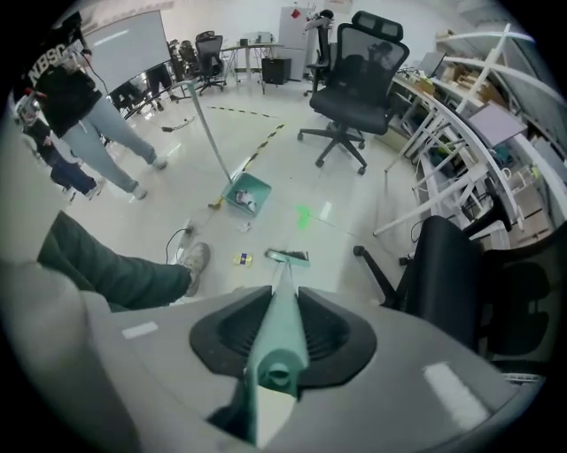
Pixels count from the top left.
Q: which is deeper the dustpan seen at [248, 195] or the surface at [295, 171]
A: My answer is the surface at [295, 171].
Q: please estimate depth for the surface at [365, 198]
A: Looks like 0.914 meters.
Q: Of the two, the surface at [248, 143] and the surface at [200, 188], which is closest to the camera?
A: Looks like the surface at [200, 188].
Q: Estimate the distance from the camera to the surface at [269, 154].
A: The surface at [269, 154] sits about 1.022 meters away.
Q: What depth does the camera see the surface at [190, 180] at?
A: Approximately 0.893 meters.
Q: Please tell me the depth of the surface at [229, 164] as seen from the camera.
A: I'd estimate 0.965 meters.
